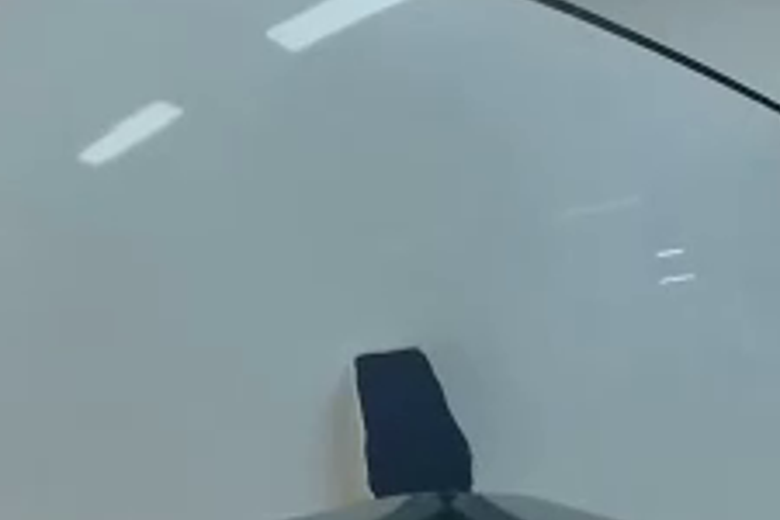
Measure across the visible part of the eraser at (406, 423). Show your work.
Actual size ≈ 7.0 cm
Edge pixels: (355, 430), (451, 418)
Size in pixels = √((451 - 355)² + (430 - 418)²) = 97 px
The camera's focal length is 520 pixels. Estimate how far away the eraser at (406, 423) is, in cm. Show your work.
Distance from the camera = focal length × actual size / size in pixels = 520 × 7.0 / 97 = 37.5 cm
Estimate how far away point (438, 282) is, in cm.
45.6
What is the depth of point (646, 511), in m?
0.529
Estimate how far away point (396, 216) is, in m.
0.449
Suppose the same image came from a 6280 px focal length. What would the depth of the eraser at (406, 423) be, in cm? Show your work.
Distance from the camera = focal length × actual size / size in pixels = 6280 × 7.0 / 97 = 453.2 cm
